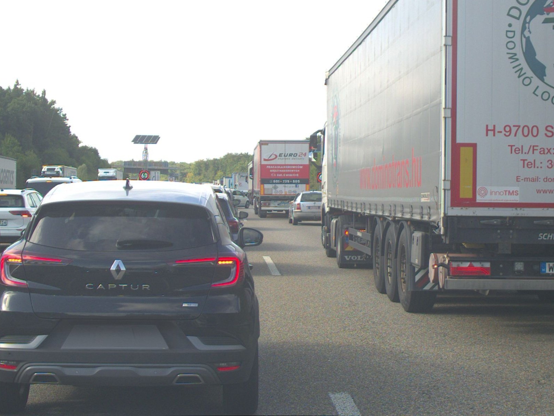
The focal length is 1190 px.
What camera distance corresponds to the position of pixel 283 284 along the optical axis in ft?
61.0

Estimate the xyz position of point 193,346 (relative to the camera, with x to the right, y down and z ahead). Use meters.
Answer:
(-0.50, 0.82, 7.12)

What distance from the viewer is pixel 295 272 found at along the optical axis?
2115 centimetres

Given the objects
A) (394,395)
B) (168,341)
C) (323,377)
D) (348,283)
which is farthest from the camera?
(348,283)

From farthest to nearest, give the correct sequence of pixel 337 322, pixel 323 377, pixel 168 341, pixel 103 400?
pixel 337 322 > pixel 323 377 > pixel 103 400 > pixel 168 341

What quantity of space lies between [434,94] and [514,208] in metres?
2.04

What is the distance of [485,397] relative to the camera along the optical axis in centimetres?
884

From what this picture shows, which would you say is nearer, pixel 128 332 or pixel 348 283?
pixel 128 332

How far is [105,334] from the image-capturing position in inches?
280

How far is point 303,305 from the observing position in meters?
15.3

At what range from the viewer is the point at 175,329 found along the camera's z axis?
7140mm

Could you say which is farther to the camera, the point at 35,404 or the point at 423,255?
the point at 423,255

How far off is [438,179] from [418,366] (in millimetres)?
2035

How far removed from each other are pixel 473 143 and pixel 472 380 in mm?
2678

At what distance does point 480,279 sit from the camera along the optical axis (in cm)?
1146

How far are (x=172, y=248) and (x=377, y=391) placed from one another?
8.32 ft

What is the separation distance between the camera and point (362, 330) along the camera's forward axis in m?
12.8

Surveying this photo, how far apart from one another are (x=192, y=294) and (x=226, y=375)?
53 centimetres

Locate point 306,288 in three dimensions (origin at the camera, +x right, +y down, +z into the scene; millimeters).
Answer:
(443, 1208, 17999)

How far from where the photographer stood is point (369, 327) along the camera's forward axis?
13.2m

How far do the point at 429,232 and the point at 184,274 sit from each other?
4621mm

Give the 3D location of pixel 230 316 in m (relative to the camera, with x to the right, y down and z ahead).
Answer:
(-0.28, 0.65, 7.20)

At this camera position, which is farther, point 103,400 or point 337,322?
point 337,322
